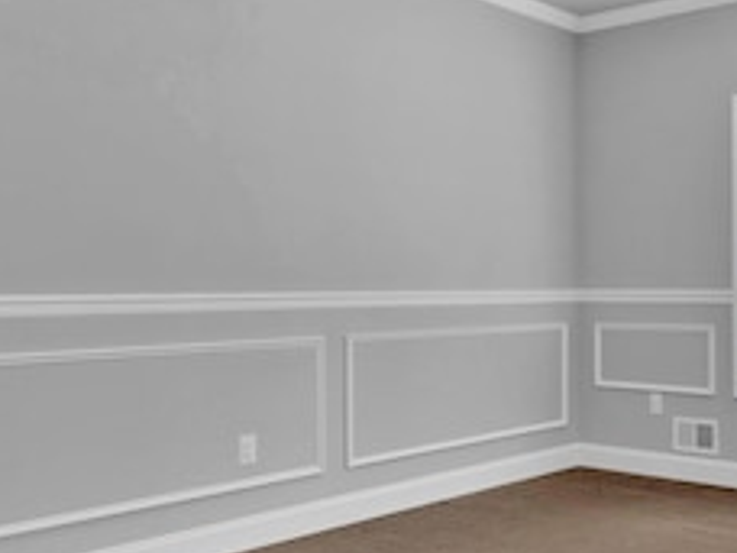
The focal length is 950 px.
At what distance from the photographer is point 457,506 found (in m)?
4.74

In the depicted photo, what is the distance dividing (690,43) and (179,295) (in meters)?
2.95

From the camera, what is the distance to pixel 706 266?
4909mm

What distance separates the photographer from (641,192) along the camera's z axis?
525 centimetres

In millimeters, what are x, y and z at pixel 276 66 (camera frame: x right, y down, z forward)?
(-346, -896, 4339)

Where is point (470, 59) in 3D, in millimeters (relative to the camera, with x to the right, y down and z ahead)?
(558, -1141, 5079)

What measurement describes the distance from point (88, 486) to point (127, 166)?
117cm

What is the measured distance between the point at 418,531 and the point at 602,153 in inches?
96.5

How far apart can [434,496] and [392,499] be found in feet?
0.87

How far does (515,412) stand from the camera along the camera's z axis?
17.2 feet

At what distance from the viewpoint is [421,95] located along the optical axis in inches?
191

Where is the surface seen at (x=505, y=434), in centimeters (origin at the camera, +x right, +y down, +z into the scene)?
(76, 86, 519)

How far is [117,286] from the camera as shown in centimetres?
391

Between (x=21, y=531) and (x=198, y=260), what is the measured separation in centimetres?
114

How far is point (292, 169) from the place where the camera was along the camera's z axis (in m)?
4.39

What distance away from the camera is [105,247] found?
3.89 metres

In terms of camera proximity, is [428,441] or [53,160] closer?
[53,160]

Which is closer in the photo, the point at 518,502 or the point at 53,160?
the point at 53,160

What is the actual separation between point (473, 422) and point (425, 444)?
13.4 inches

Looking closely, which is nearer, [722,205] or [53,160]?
[53,160]

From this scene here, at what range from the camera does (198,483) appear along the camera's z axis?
13.4 ft
